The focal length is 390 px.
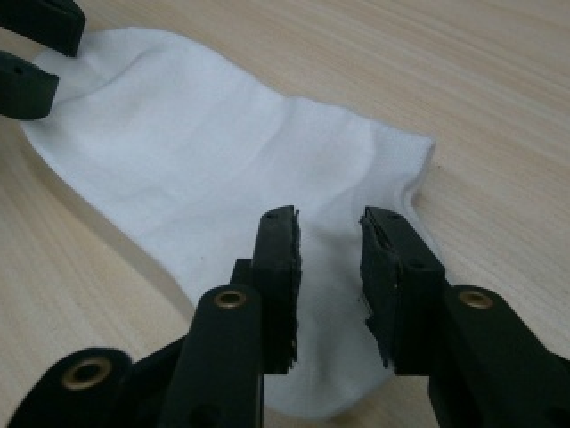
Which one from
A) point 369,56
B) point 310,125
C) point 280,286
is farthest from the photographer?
point 369,56

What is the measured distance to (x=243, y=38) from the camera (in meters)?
0.182

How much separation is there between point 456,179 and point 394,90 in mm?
47

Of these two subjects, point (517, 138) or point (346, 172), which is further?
point (517, 138)

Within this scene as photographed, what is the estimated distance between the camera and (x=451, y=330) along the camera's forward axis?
62 mm

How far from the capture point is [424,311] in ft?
0.229

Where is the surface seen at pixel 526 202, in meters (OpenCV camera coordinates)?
(0.081, -0.004, 0.127)

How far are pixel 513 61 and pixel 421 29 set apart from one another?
4.1 cm

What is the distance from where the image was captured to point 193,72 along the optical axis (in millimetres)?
158

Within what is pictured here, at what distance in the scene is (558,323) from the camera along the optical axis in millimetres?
109

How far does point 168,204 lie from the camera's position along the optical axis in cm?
12.6

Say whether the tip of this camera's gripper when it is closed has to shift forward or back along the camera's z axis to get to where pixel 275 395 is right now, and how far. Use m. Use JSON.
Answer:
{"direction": "back", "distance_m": 0.023}

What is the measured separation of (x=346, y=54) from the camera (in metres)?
0.169

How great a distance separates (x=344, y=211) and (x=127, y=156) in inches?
3.39

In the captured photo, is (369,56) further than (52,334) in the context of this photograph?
Yes

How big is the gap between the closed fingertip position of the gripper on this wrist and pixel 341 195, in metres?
0.013

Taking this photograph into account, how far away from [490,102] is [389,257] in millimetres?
106

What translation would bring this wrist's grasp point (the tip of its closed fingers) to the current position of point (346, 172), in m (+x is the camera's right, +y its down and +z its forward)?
(0.007, -0.019, 0.003)

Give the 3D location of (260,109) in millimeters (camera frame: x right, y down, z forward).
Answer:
(-9, -38, 141)

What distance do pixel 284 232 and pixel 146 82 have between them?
0.368 feet

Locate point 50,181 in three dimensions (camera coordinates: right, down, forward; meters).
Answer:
(-0.095, -0.013, 0.160)

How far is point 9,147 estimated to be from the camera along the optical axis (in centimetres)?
17.2

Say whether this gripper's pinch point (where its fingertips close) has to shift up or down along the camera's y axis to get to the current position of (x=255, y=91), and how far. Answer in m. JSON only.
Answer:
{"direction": "up", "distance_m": 0.053}

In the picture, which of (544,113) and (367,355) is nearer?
(367,355)

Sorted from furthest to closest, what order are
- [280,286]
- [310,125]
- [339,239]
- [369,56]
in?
[369,56]
[310,125]
[339,239]
[280,286]

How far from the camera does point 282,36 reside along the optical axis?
17.9 centimetres

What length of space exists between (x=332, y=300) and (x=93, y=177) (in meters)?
0.101
